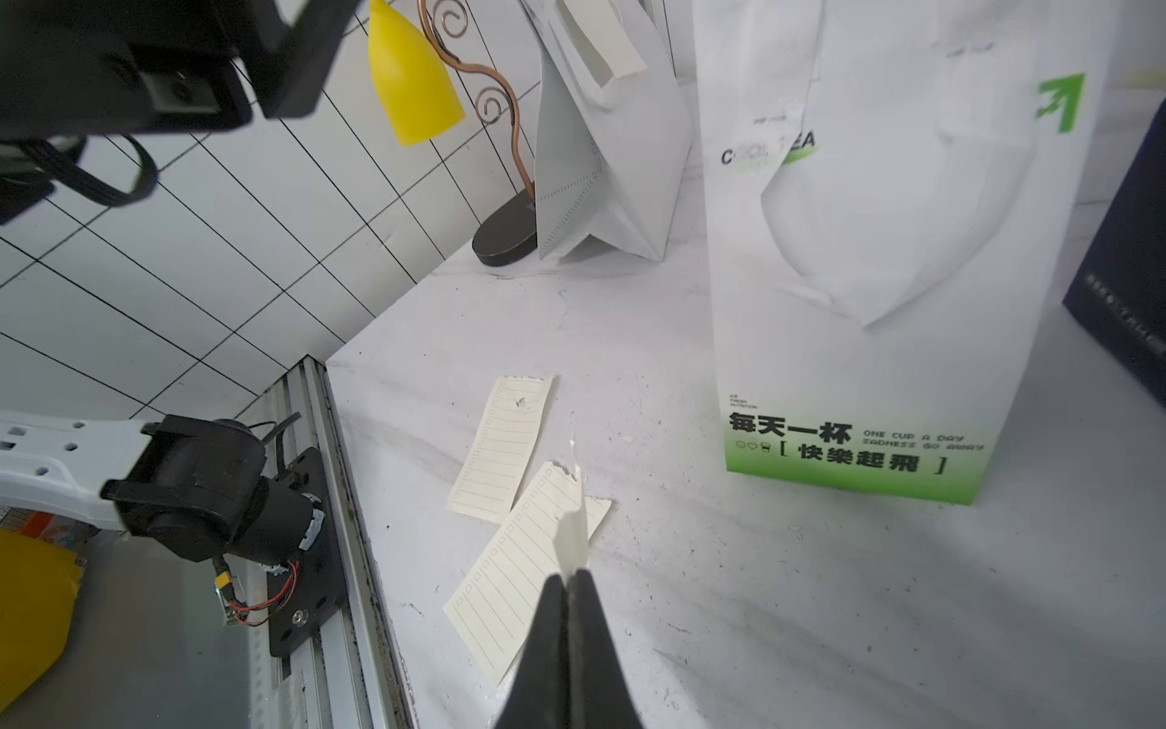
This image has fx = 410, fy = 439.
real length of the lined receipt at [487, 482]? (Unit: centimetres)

Around 12.7 cm

